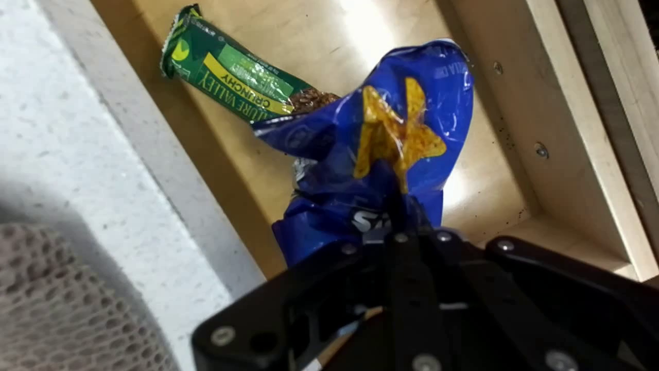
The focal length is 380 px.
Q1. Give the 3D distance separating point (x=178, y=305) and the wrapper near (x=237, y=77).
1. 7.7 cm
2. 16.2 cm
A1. 2.

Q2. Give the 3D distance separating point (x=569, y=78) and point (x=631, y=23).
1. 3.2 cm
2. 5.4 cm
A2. 1.

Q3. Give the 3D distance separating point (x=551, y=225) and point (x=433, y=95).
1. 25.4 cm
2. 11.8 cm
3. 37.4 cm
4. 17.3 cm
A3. 4.

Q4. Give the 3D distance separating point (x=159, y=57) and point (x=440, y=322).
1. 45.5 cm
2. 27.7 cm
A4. 2.

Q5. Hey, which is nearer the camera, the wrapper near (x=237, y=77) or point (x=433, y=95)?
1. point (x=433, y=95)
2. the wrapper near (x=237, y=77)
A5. 1.

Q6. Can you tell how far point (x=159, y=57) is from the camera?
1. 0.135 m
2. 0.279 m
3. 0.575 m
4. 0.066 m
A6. 2.

